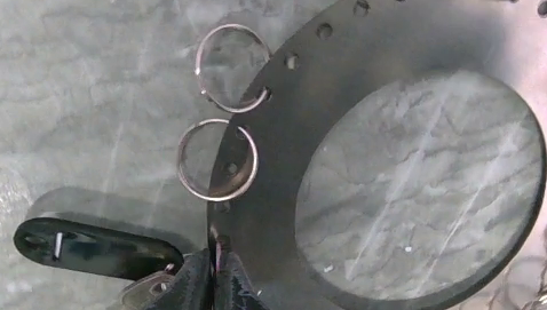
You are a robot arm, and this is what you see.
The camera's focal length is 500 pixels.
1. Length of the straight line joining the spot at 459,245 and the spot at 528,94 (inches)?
Looks like 2.1 inches.
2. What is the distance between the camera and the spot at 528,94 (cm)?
Approximately 16.0 centimetres.
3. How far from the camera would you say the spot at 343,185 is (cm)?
The spot at 343,185 sits about 15.7 centimetres away.
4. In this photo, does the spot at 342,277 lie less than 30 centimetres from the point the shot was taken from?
yep
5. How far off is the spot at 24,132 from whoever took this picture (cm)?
12.9 centimetres or so.
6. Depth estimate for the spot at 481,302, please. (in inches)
I'd estimate 7.3 inches.
